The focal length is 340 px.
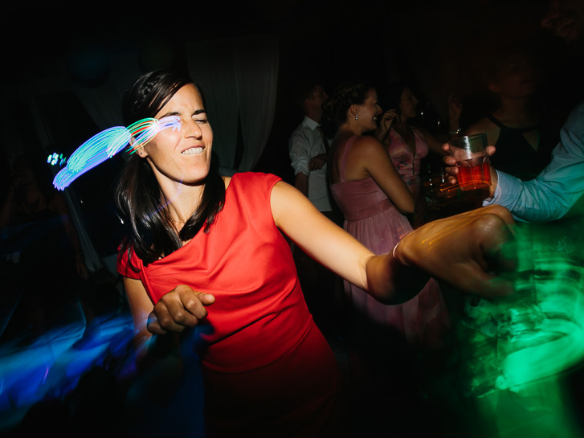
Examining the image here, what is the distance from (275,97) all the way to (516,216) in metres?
5.97

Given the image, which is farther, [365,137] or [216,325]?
[365,137]

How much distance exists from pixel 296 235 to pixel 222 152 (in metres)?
6.35

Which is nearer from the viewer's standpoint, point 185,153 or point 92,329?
point 185,153

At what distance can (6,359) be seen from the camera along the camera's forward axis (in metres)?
1.98

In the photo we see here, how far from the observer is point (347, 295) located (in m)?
3.13

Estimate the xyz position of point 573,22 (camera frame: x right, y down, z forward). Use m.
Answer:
(1.41, -0.99, 1.80)

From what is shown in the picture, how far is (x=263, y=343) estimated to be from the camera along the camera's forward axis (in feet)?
4.55

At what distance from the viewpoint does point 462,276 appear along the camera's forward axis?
2.74ft

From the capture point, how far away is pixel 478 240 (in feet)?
2.56

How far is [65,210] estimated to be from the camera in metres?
4.35

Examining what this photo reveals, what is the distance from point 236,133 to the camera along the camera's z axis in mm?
7389

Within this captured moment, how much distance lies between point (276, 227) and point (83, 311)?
413 centimetres

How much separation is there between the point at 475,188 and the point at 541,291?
1.88 ft

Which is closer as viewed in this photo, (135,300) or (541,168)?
(135,300)

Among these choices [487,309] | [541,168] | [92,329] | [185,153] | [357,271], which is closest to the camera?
[357,271]

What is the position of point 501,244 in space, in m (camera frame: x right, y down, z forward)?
(0.45, 0.06, 0.77)

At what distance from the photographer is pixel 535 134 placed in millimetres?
2684

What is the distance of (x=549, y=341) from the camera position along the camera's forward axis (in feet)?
5.88

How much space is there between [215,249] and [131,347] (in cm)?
73

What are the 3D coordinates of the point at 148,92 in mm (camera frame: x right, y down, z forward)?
(-638, -561, 1467)

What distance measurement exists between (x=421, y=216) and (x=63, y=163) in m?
6.89

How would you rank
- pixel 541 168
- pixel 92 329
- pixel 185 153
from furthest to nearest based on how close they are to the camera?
1. pixel 92 329
2. pixel 541 168
3. pixel 185 153
